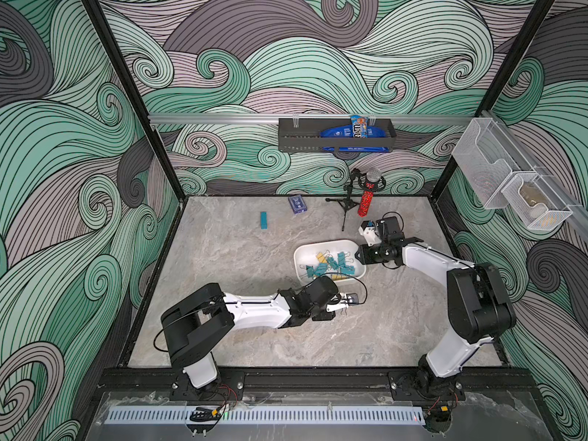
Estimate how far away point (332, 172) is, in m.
1.189
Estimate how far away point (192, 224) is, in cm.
113.8
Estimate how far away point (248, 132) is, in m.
1.044
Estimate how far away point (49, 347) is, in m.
0.603
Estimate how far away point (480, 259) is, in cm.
98.2
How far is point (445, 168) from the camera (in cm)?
115.1
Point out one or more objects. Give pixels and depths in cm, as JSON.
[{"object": "red glitter microphone", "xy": [373, 176], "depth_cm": 92.2}, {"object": "blue card box", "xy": [298, 205], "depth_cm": 118.3}, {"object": "black left corner post", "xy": [147, 116], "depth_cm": 95.0}, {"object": "blue package in shelf", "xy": [340, 131], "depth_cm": 94.7}, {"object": "black microphone tripod stand", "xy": [357, 179], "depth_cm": 98.0}]
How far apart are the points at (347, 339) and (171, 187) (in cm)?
95.7
